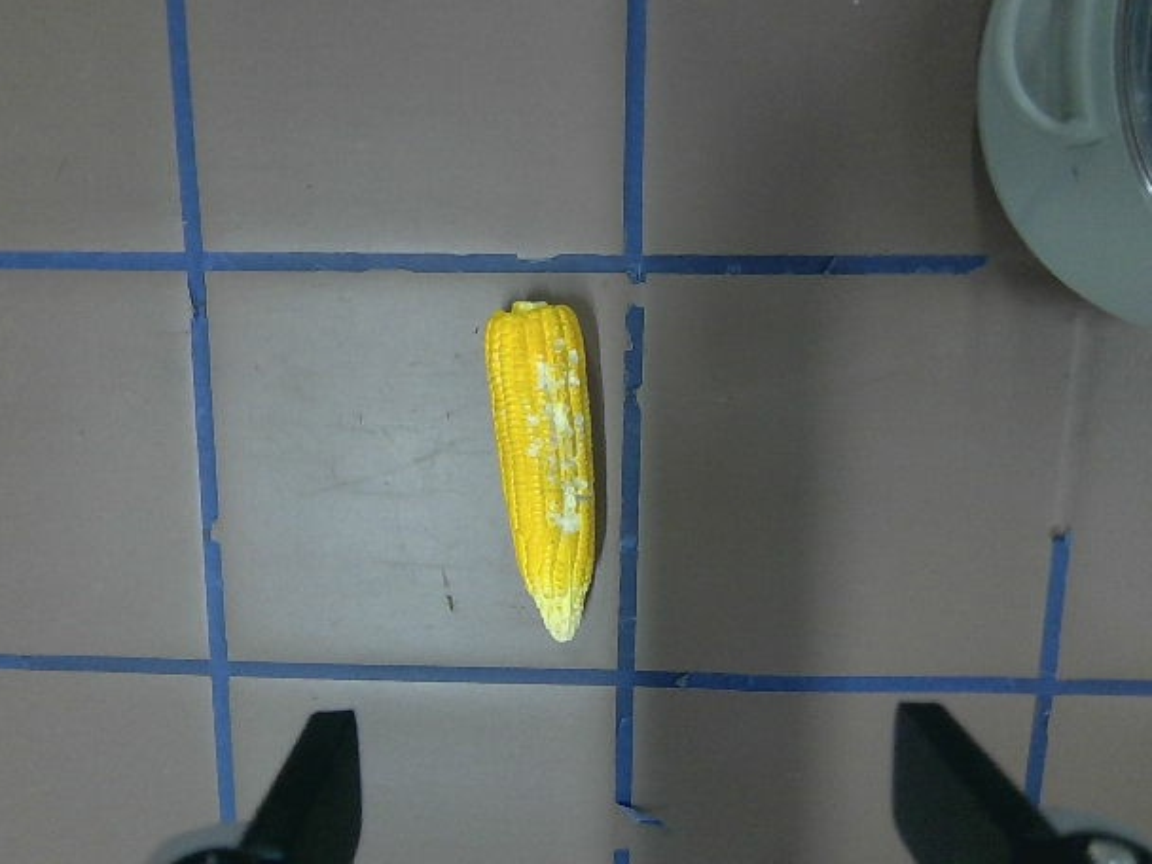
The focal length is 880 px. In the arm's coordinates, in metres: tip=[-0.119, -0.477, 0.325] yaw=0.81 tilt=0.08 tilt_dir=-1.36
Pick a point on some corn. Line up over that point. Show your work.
Corn: at (535, 342)
Going straight down, the gripper lands at: (600, 413)
Error right in the picture: about -0.034 m
Error up in the picture: about 0.043 m
Picture right, in the arm's axes = (cos(yaw), sin(yaw)) = (cos(0.81), sin(0.81)) = (0.689, 0.724)
Picture up, in the arm's axes = (-sin(yaw), cos(yaw)) = (-0.724, 0.689)
Move = error right * picture right + error up * picture up = -0.034 * (0.689, 0.724) + 0.043 * (-0.724, 0.689) = (-0.055, 0.005) m
New position = tip + move = (-0.119, -0.477) + (-0.055, 0.005) = (-0.174, -0.472) m
Distance to move = sqrt((-0.055)^2 + 0.005^2) = 0.055 m
Lined up already (within 0.02 m)? 0.055 >= 0.02, so no
